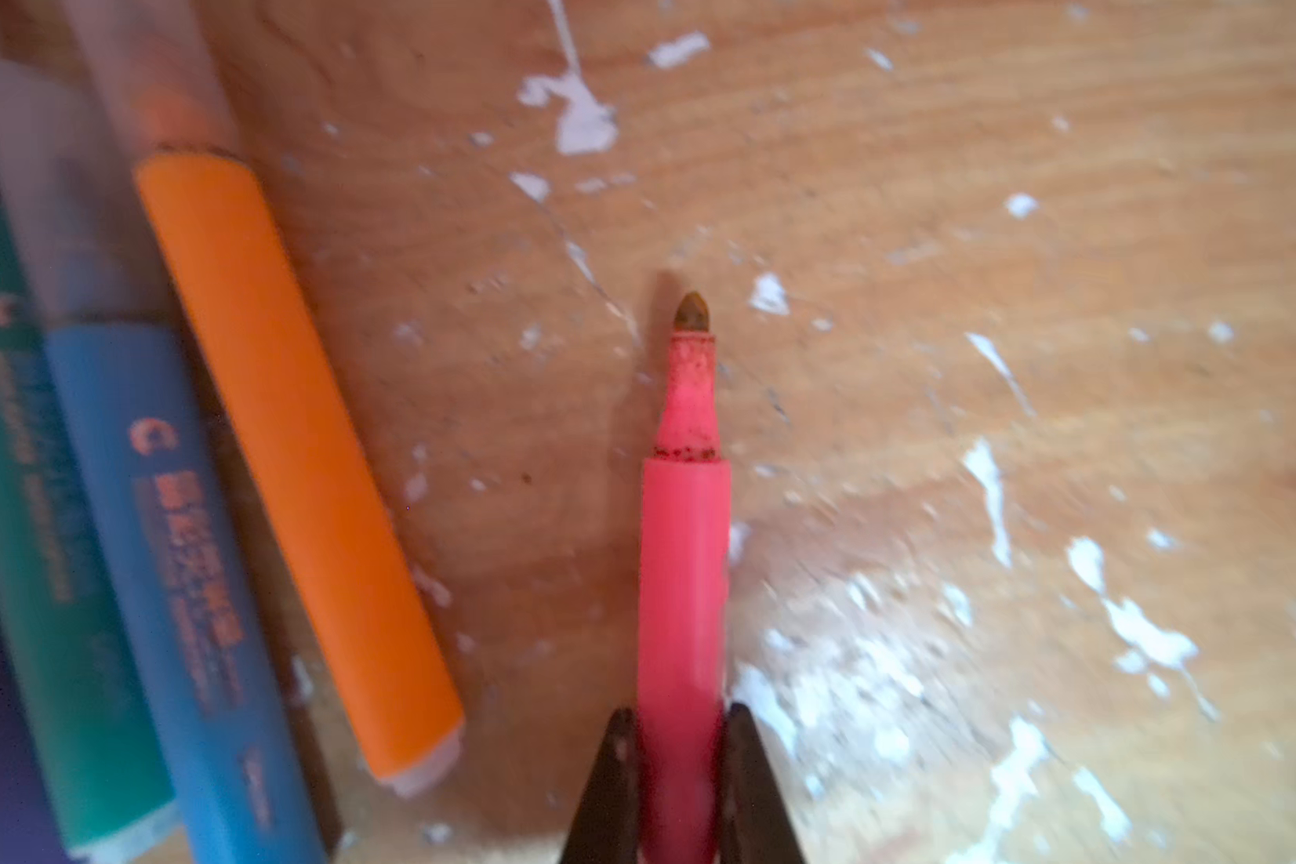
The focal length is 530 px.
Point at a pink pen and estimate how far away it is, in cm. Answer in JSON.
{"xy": [685, 477], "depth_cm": 8.1}
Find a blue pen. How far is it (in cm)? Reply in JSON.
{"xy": [100, 288], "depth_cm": 8.0}
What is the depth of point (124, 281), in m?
0.081
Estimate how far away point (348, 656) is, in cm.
8.3
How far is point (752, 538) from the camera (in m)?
0.100
